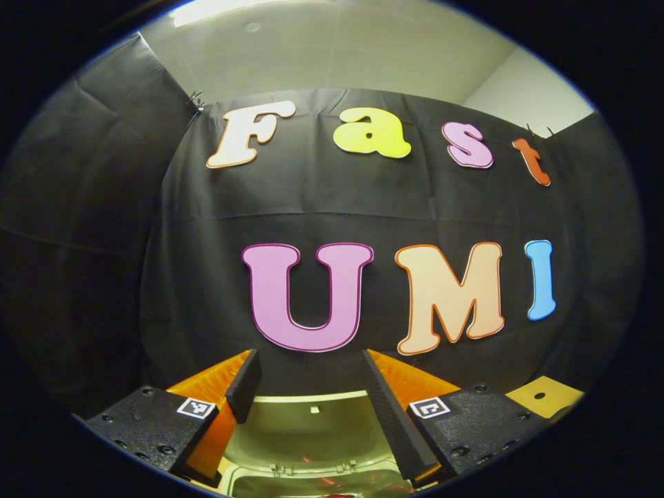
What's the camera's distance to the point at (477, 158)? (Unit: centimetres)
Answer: 53.2 centimetres.
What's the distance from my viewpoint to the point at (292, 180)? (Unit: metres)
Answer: 0.515 metres.
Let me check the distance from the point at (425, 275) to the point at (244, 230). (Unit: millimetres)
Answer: 443 millimetres.
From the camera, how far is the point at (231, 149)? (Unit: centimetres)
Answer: 53.6 centimetres.
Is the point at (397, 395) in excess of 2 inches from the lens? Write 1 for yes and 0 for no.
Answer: 1
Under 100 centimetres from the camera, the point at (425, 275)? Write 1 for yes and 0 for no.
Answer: 1
